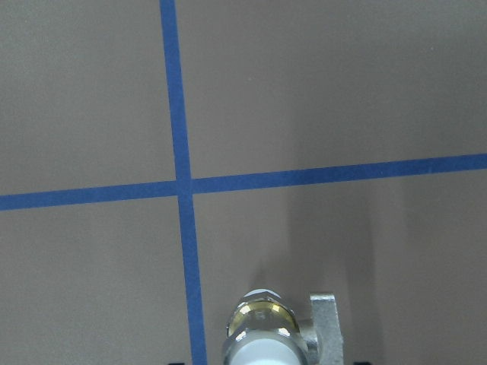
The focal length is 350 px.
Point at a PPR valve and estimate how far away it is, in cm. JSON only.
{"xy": [266, 334], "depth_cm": 15.5}
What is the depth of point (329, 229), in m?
0.232
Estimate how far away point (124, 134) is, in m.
0.236
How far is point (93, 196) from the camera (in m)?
0.237
